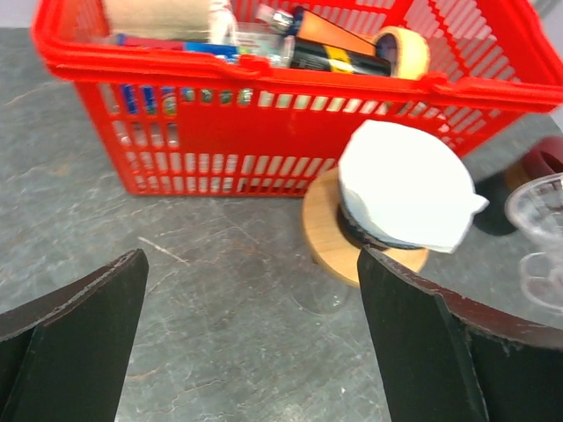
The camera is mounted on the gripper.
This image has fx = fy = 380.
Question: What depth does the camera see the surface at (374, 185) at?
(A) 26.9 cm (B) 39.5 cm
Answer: (A) 26.9 cm

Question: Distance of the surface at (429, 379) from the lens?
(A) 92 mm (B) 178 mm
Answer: (A) 92 mm

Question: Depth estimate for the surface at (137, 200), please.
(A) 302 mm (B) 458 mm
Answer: (B) 458 mm

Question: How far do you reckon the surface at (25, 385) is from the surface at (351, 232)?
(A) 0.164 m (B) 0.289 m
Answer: (B) 0.289 m

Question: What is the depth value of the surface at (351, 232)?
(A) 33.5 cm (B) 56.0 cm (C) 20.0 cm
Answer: (A) 33.5 cm

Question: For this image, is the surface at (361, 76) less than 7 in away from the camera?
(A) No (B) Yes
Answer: (A) No

